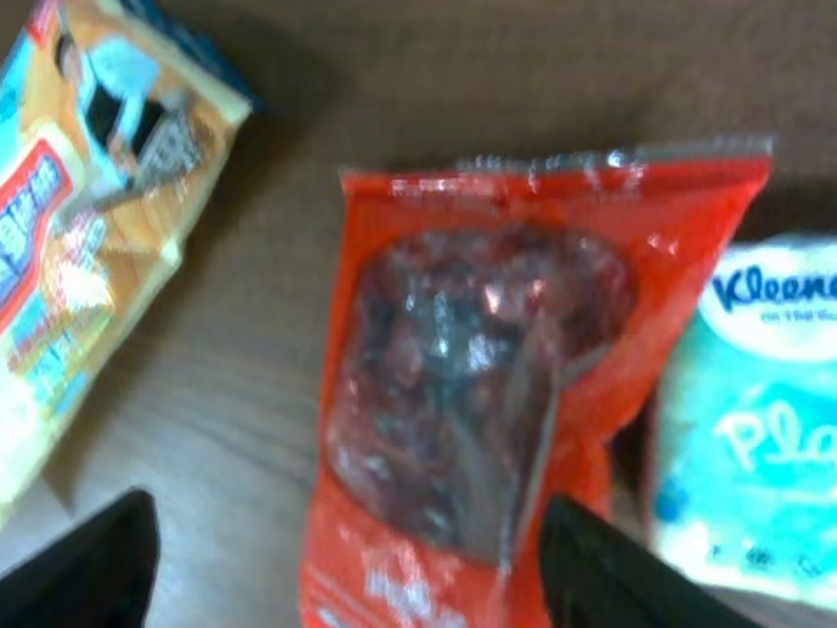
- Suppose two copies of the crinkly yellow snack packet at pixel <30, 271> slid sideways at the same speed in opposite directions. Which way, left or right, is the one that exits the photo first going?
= left
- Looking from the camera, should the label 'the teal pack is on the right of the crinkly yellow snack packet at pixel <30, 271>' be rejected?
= no
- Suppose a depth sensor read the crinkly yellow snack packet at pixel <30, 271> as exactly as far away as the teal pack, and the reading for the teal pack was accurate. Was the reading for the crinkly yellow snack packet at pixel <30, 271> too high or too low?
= too low
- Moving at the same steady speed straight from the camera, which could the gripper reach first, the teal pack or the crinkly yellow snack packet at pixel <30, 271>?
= the teal pack
